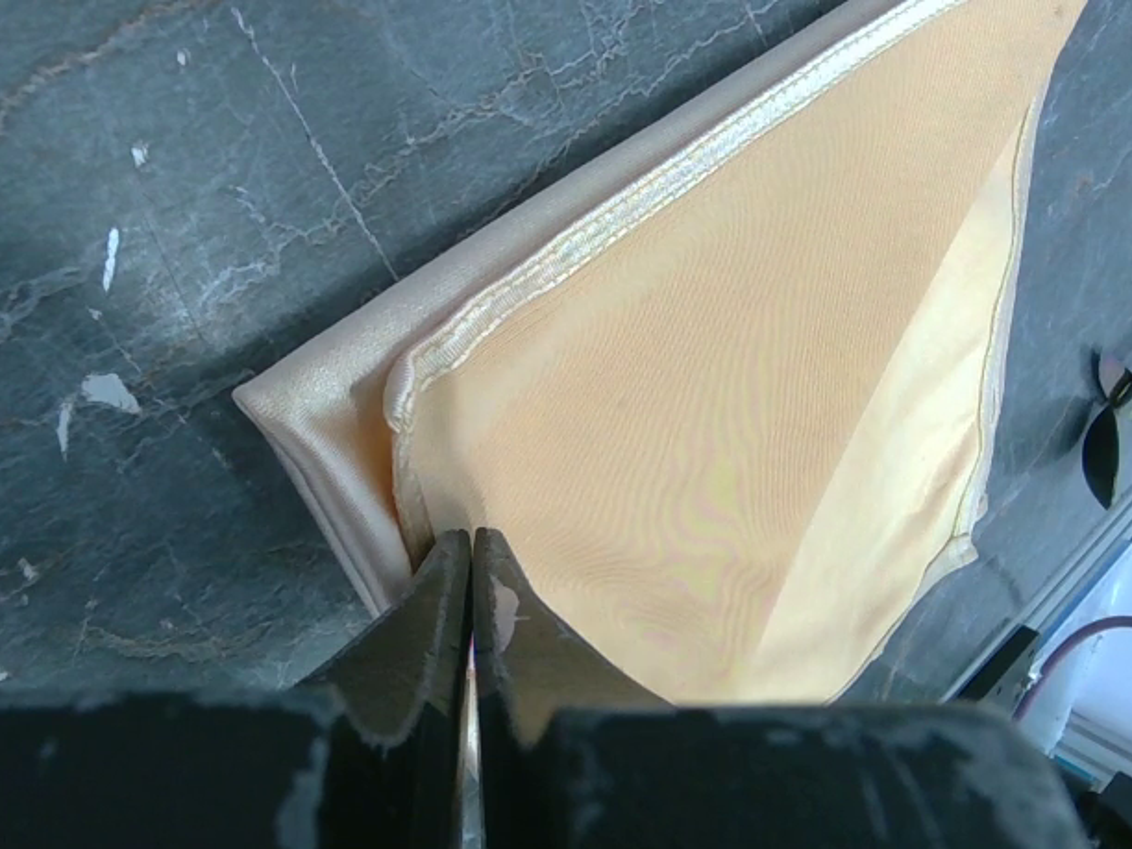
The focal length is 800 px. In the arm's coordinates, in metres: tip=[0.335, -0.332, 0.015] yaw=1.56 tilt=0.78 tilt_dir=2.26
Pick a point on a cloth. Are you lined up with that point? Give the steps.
Cloth: pixel (670, 383)
Going straight down, the gripper lands at: (454, 537)
Error right in the picture: about 0.057 m
Error up in the picture: about 0.020 m
Picture right, in the arm's axes = (cos(yaw), sin(yaw)) = (cos(1.56), sin(1.56)) = (0.011, 1.000)
Picture up, in the arm's axes = (-sin(yaw), cos(yaw)) = (-1.000, 0.011)
Move = error right * picture right + error up * picture up = 0.057 * (0.011, 1.000) + 0.020 * (-1.000, 0.011) = (-0.019, 0.057) m
Target = tip + move = (0.335, -0.332) + (-0.019, 0.057) = (0.316, -0.275) m
Distance to move = sqrt((-0.019)^2 + 0.057^2) = 0.060 m
Lined up (within 0.02 m)? 0.060 >= 0.02, so no
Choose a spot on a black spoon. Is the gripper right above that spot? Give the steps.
Black spoon: pixel (1101, 444)
Going straight down, the gripper lands at: (454, 537)
Error right in the picture: about 0.392 m
Error up in the picture: about -0.084 m (as if seen from straight overhead; perspective puts the point's pixel above the landing spot)
Picture right, in the arm's axes = (cos(yaw), sin(yaw)) = (cos(1.56), sin(1.56)) = (0.011, 1.000)
Picture up, in the arm's axes = (-sin(yaw), cos(yaw)) = (-1.000, 0.011)
Move = error right * picture right + error up * picture up = 0.392 * (0.011, 1.000) + (-0.084) * (-1.000, 0.011) = (0.088, 0.391) m
Target = tip + move = (0.335, -0.332) + (0.088, 0.391) = (0.423, 0.059) m
Distance to move = sqrt(0.088^2 + 0.391^2) = 0.401 m
Lined up (within 0.02 m)? 0.401 >= 0.02, so no
